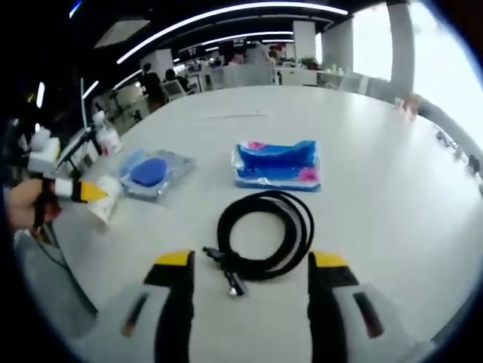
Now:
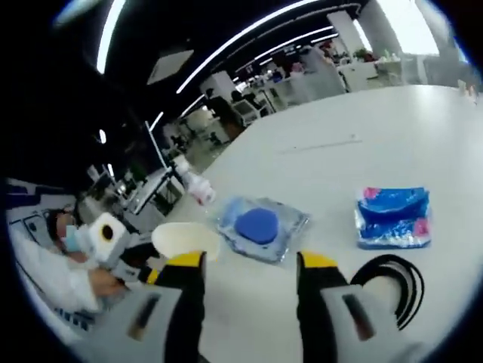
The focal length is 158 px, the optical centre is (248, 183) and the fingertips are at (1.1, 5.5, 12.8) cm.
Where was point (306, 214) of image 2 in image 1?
[190, 158]
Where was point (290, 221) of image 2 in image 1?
[178, 167]
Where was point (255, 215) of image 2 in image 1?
[149, 164]
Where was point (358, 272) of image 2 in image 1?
[229, 207]
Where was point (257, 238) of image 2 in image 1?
[145, 181]
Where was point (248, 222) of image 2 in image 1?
[142, 169]
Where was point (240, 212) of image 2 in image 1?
[138, 162]
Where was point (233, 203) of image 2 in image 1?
[134, 155]
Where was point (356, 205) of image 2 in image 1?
[236, 148]
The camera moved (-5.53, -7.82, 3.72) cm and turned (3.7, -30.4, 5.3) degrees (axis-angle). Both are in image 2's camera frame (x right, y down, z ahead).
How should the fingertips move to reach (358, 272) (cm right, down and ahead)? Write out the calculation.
In image 1: (229, 207)
Lens distortion: too large to triangulate
Depth by eye ≈ 14.5 cm
Right of the camera ≈ 14.3 cm
Down from the camera ≈ 11.6 cm
Offset = (right, down, depth) - fingertips = (14.3, 11.6, 14.5) - (1.1, 5.5, 12.8) = (13.2, 6.1, 1.7) cm
Between the fingers? no
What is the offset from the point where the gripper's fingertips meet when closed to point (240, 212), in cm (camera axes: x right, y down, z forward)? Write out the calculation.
In image 1: (138, 162)
Lens distortion: significant, but it mostly cancels in the depth
Without the rotation = (138, 162) rotated by (-3.7, 30.4, -5.3) degrees = (235, 180)
Parallax in y = 180 - 212 = -32 px
Pixels from centre = 180 - 183 = -3 px
Depth = (focal length × move down - pixels from centre × move ahead) / parallax = (158 × (-7.82) - (-3) × 3.72) / (-32) = (-1235.56 - (-11.16)) / (-32) = -1224.4 / (-32) = 38.3 cm
Right of the camera = (x - centre x) × depth / focal length = (240 - 248) × 38.3 / 158 = -1.9 cm
Down from the camera = (y - centre y) × depth / focal length = (212 - 183) × 38.3 / 158 = 7.0 cm
Offset = (right, down, depth) - fingertips = (-1.9, 7.0, 38.3) - (1.1, 5.5, 12.8) = (-3.0, 1.5, 25.5) cm
Between the fingers? no
